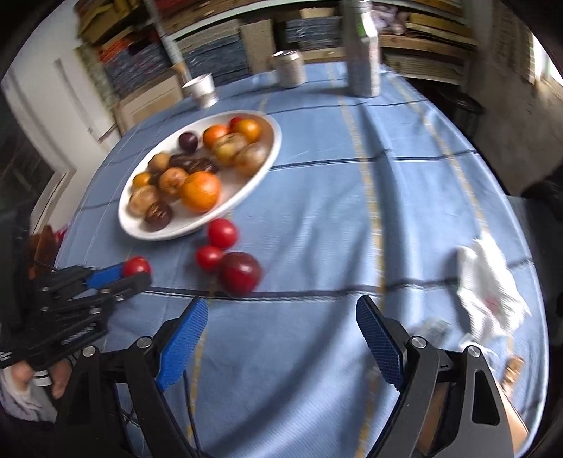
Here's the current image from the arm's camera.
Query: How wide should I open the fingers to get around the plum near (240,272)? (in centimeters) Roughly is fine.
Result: 4
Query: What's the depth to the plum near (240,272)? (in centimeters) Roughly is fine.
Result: 17
